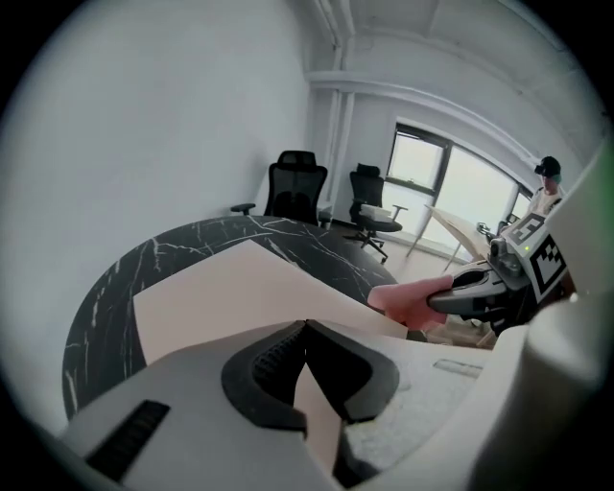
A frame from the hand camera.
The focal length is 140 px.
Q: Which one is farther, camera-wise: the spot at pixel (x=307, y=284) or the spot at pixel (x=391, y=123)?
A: Between the spot at pixel (x=307, y=284) and the spot at pixel (x=391, y=123), the one lying at greater depth is the spot at pixel (x=391, y=123).
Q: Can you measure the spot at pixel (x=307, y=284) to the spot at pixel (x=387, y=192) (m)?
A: The spot at pixel (x=387, y=192) lies at a distance from the spot at pixel (x=307, y=284) of about 2.556 m.
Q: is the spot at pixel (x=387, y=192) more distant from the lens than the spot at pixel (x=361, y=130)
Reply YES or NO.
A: YES
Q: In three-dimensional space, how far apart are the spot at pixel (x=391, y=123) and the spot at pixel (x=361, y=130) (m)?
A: A straight line from the spot at pixel (x=391, y=123) to the spot at pixel (x=361, y=130) would be 0.469 m long.
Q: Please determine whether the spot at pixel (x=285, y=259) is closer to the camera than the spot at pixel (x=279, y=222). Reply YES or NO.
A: YES
